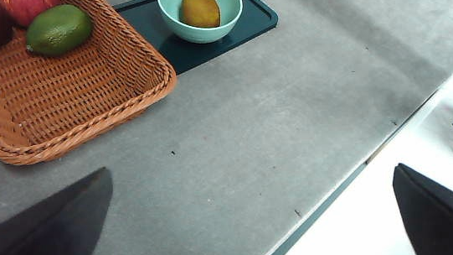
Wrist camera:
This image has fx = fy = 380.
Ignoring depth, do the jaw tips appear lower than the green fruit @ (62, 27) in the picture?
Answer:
yes
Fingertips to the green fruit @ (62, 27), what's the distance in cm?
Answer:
42.4
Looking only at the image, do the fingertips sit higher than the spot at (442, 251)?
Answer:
yes
